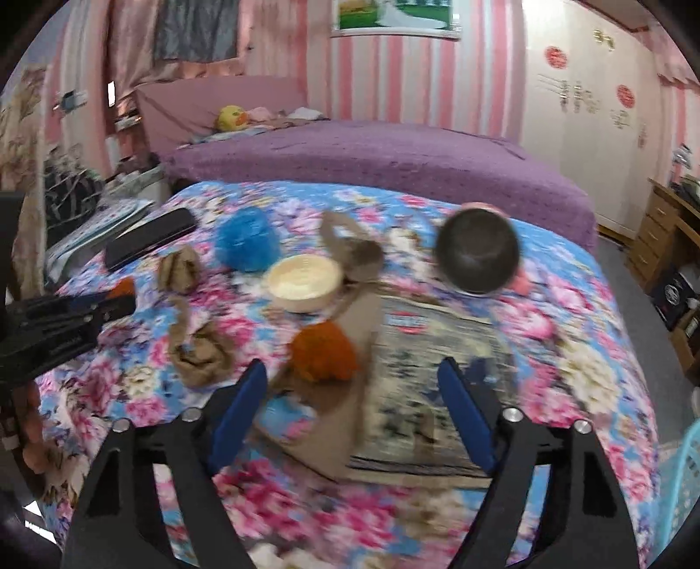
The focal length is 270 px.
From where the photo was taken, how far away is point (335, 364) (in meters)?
0.142

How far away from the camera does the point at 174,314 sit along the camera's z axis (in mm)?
198

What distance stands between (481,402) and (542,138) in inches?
92.26

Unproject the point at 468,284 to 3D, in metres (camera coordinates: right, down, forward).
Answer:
(0.103, -0.003, 0.221)

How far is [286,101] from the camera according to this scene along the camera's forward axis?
217.8 centimetres

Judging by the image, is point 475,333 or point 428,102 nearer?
point 475,333

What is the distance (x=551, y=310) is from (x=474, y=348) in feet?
0.364

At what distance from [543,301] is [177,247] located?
15.96 inches

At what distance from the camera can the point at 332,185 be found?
384 millimetres

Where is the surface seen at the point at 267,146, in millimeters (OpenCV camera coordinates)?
(-346, -591, 985)

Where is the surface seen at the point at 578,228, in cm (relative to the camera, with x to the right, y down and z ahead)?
(78.4, -20.3, 66.5)

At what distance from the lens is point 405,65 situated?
1932 mm

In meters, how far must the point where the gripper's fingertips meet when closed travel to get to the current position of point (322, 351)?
0.021

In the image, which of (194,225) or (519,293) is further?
(194,225)

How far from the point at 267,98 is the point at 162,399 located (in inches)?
102.88

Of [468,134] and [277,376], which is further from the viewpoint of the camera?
[468,134]

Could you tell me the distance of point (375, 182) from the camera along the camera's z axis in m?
0.868

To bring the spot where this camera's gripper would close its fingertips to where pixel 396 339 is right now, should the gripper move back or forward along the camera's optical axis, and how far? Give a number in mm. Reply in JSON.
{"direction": "forward", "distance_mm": 22}

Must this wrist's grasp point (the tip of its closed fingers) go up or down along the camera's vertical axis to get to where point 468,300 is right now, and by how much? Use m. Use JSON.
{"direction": "up", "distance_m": 0.026}

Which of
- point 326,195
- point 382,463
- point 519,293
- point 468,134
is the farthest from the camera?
point 468,134

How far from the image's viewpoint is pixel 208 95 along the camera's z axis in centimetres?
136.8

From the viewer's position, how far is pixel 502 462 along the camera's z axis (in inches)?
1.98

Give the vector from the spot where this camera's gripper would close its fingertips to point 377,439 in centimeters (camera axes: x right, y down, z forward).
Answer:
(1.1, 3.1, -2.3)

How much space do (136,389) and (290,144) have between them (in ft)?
3.504

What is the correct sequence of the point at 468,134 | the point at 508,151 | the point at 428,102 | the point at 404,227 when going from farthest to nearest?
the point at 428,102 > the point at 468,134 > the point at 508,151 > the point at 404,227

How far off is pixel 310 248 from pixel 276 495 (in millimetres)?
222

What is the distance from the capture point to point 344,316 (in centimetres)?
19.8
